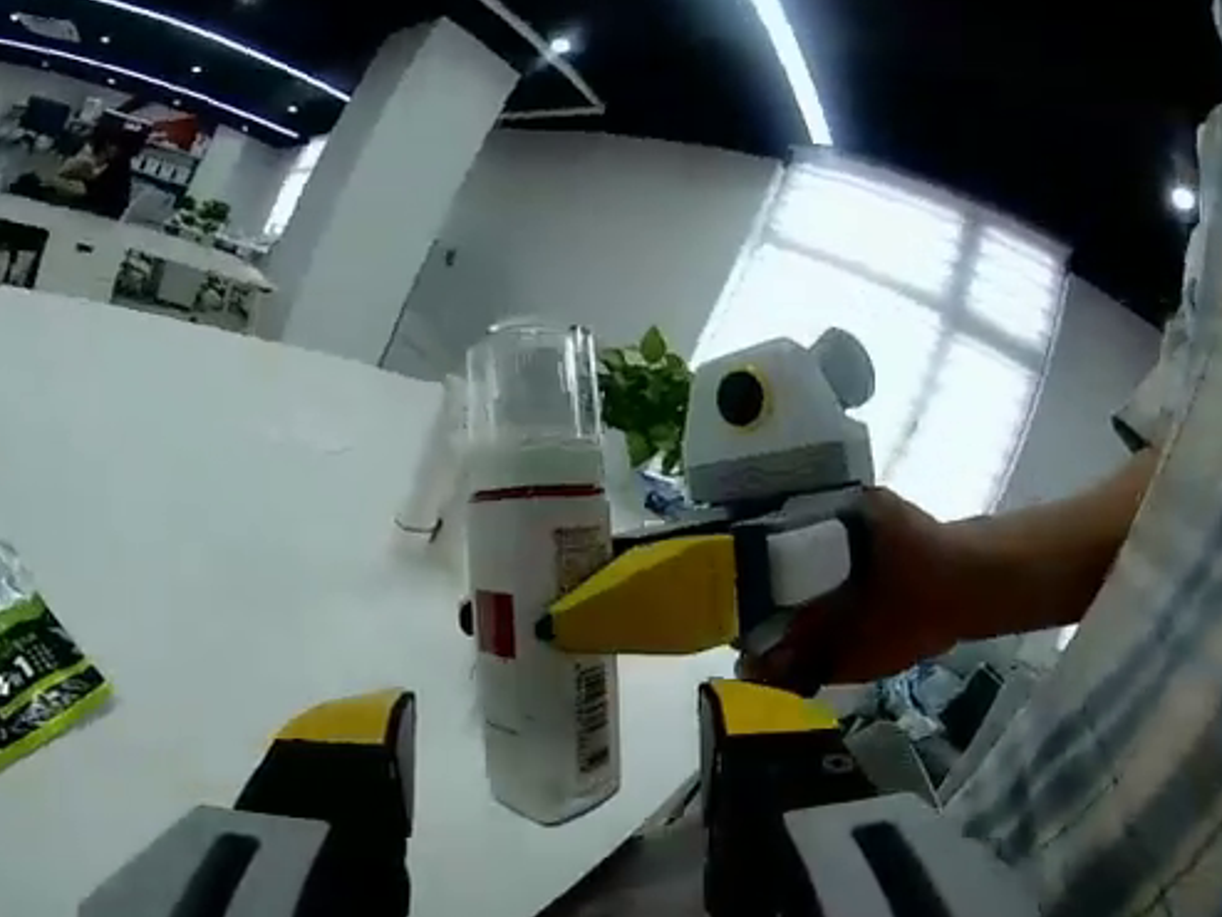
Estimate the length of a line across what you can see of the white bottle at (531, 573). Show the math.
Physical size ≈ 2.7 cm
Edge pixels: (470, 576), (591, 571)
Size in pixels = sqrt((591 - 470)^2 + (576 - 571)^2) = 121 px
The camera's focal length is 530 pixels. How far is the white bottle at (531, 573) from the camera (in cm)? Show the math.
Depth = focal length * physical size / size in pixels = 530 * 2.7 / 121 = 11.8 cm
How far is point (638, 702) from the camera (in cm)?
42.6
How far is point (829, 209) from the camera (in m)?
2.288
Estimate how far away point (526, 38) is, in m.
2.326
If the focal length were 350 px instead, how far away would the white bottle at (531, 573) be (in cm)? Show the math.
Depth = focal length * physical size / size in pixels = 350 * 2.7 / 121 = 7.8 cm
